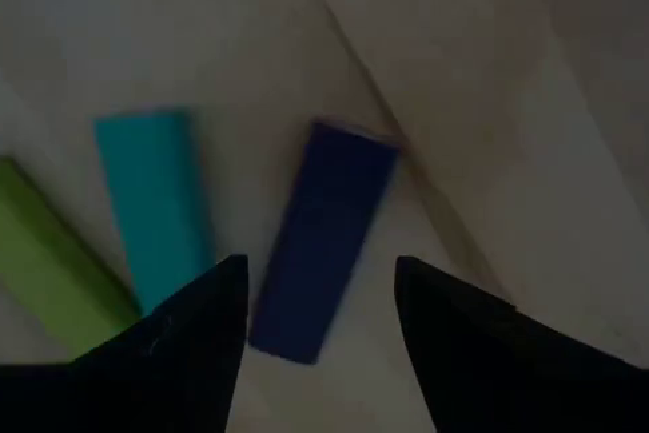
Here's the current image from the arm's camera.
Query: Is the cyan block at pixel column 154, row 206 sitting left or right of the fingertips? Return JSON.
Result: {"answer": "left"}
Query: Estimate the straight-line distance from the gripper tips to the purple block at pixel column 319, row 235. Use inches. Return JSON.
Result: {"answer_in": 0.6}
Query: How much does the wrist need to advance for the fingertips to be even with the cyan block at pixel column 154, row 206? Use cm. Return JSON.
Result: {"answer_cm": 2.1}
